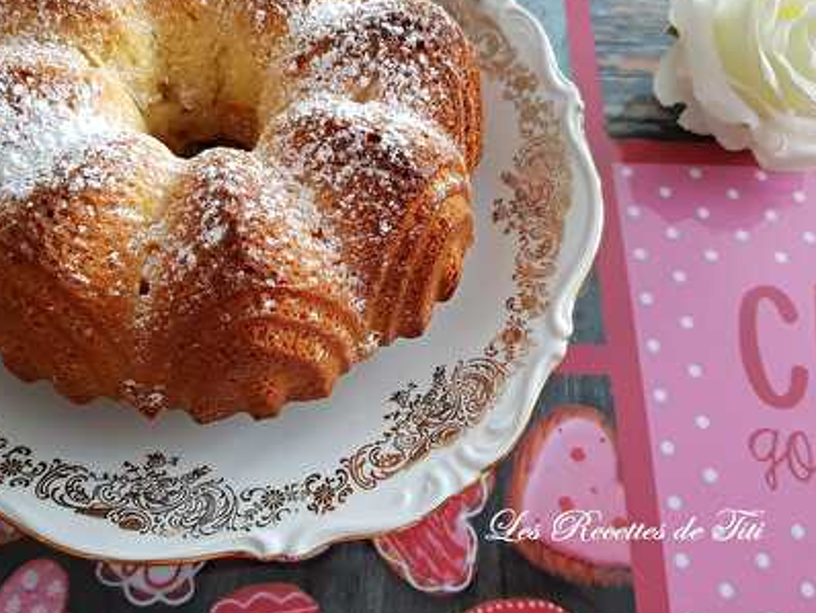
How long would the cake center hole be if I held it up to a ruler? 43 mm.
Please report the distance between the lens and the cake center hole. 633 mm.
